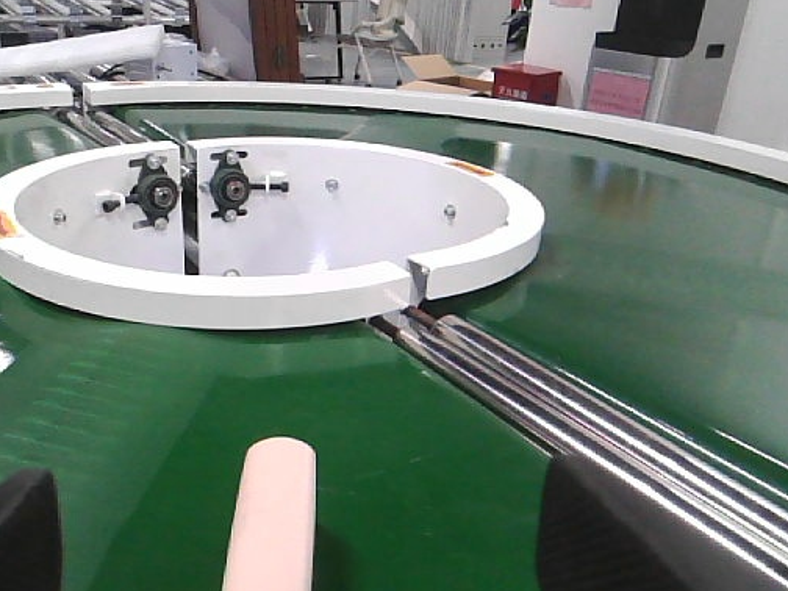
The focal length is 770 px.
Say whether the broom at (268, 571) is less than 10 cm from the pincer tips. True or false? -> False.
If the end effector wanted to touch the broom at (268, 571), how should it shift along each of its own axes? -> 1.0 cm left, 14.4 cm down, 16.6 cm forward.
